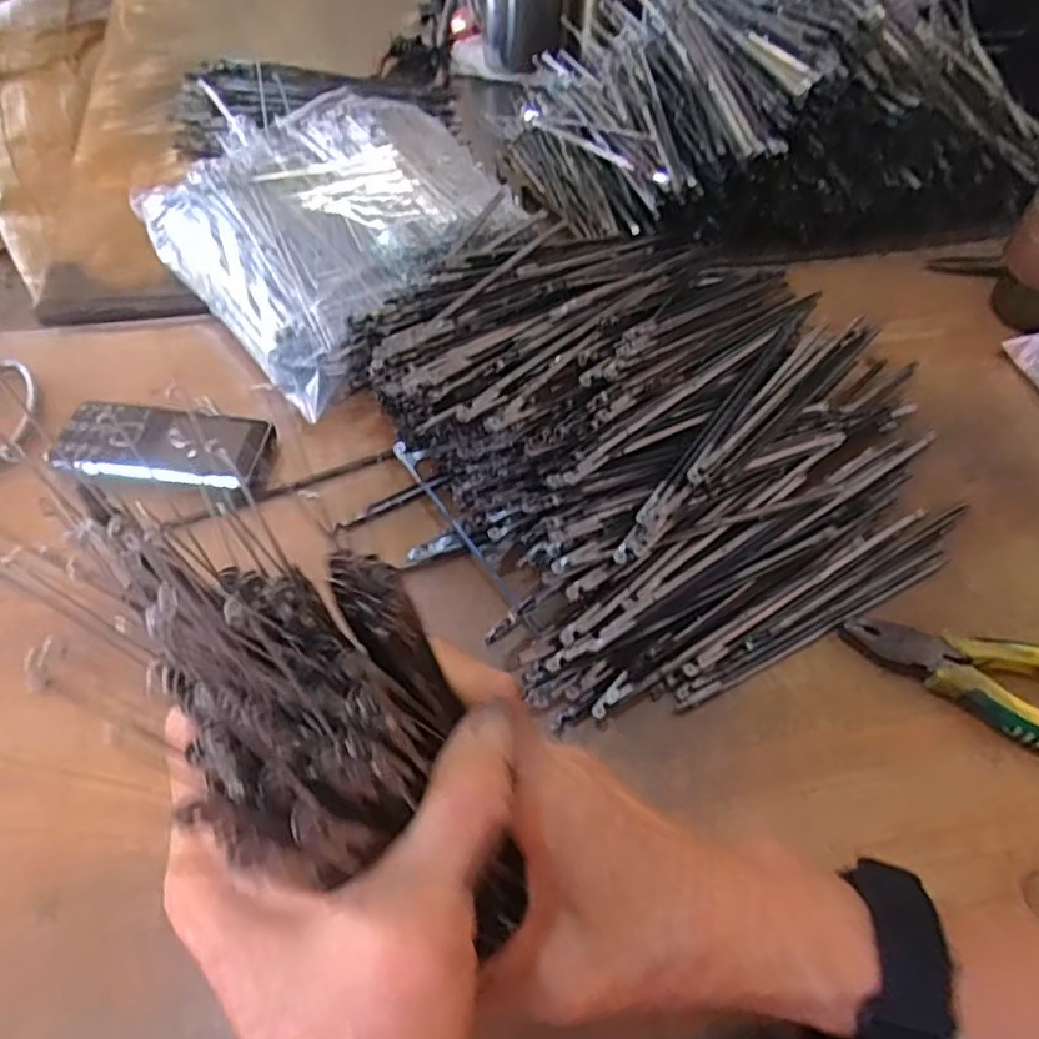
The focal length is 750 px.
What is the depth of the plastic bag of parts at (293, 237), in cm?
52.2
